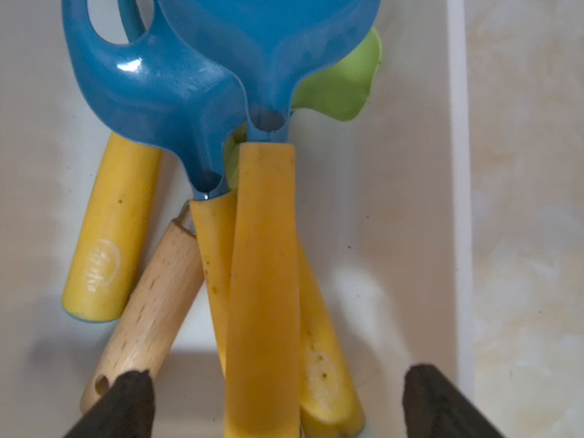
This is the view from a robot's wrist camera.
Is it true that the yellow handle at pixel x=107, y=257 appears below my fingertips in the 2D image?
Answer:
No.
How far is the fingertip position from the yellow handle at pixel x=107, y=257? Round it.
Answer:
Looks like 0.08 metres.
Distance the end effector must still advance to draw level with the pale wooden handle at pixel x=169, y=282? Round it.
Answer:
About 0.05 metres.
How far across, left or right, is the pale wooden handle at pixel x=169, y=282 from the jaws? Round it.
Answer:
0.04 metres to the left to line up with the pale wooden handle at pixel x=169, y=282.
